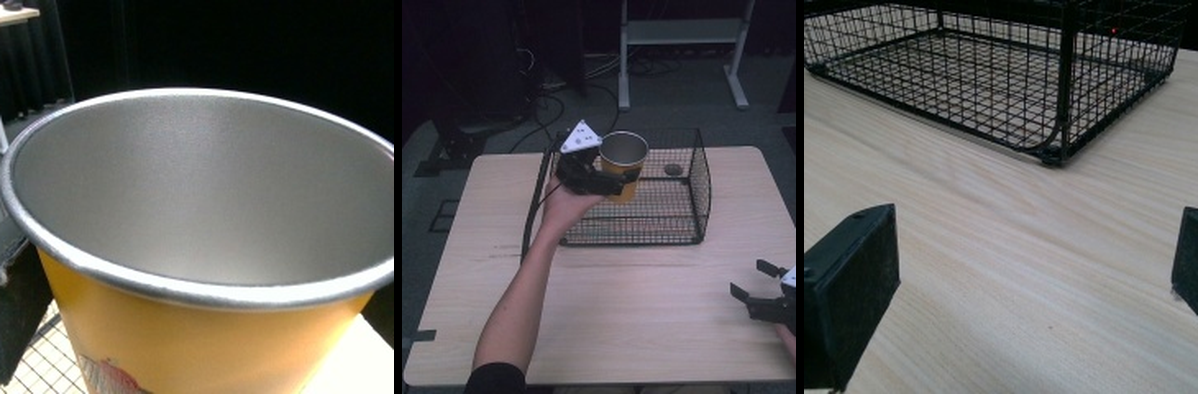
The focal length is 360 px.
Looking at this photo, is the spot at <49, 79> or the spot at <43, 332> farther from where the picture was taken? spot at <49, 79>
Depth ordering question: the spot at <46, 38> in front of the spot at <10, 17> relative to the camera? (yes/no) no
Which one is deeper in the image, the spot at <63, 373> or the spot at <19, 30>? spot at <19, 30>
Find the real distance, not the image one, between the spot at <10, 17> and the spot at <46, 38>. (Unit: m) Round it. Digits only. 0.9
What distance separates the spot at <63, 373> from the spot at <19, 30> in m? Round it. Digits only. 2.3
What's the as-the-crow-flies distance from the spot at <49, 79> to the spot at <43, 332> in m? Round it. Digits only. 2.3
